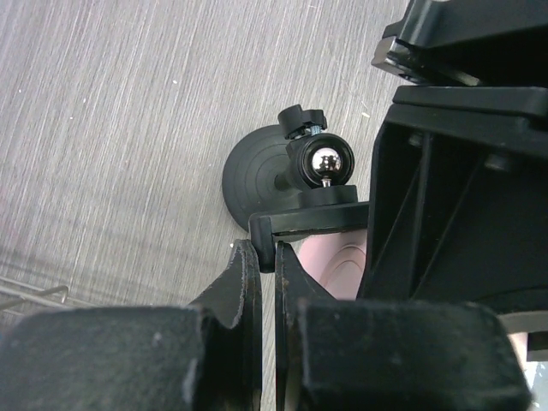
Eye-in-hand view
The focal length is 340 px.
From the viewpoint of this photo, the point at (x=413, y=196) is 10 centimetres away.
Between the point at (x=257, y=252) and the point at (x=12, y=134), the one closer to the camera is the point at (x=257, y=252).
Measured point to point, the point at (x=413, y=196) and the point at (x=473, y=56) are 4 centimetres apart.
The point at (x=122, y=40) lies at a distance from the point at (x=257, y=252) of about 31 centimetres.
